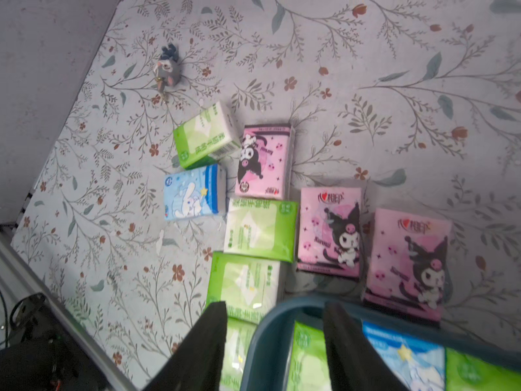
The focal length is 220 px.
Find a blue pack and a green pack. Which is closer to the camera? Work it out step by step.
Blue pack: pixel (195, 189), depth ≈ 24.4 cm
Green pack: pixel (260, 232), depth ≈ 20.8 cm
Compare the depths: 20.8 < 24.4
Closer to the camera: green pack
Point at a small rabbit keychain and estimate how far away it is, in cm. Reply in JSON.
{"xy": [167, 69], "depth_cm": 29.6}
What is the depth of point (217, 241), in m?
0.255
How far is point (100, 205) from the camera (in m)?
0.330
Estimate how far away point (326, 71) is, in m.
0.246
